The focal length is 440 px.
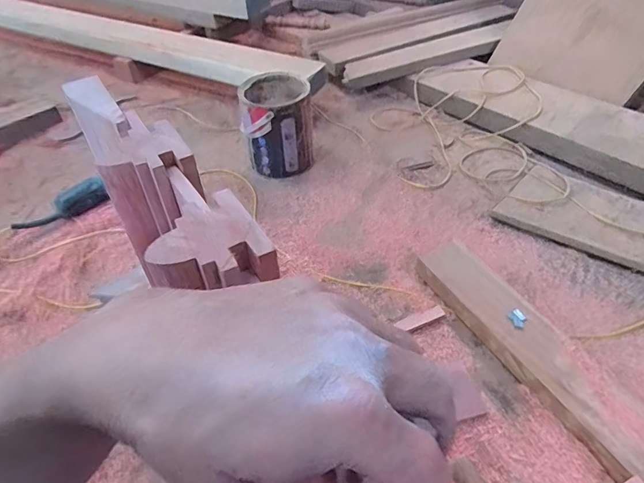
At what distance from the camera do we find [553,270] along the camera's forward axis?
893 millimetres

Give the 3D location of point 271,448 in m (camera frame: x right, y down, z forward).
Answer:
(-0.016, 0.066, 0.140)

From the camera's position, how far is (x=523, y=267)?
2.953 ft

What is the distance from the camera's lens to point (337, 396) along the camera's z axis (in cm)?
14.6

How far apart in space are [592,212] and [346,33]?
1.050 m

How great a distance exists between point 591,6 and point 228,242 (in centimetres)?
154.0

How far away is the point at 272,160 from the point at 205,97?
0.544 metres

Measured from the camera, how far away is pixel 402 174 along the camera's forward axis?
1113mm

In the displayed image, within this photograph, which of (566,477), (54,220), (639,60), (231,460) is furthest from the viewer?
(639,60)

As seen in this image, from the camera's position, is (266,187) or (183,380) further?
(266,187)

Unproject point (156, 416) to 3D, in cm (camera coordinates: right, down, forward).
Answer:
(-5.4, 5.7, 14.5)

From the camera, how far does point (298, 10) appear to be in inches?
76.37

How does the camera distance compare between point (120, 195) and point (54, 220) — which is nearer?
point (120, 195)

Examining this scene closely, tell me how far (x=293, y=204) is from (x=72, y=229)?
1.653 ft

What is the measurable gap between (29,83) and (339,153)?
126.8 centimetres

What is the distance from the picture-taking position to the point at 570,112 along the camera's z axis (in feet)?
3.857

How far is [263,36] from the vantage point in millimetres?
1930

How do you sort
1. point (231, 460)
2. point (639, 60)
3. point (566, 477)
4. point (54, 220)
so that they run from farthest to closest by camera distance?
point (639, 60)
point (54, 220)
point (566, 477)
point (231, 460)

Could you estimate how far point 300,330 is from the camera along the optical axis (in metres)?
0.164

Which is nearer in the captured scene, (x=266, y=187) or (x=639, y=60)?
(x=266, y=187)

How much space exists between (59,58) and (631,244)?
2.031 m

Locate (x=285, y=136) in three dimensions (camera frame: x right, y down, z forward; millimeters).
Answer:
(-87, -251, 1060)

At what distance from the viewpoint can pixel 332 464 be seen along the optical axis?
0.146 meters
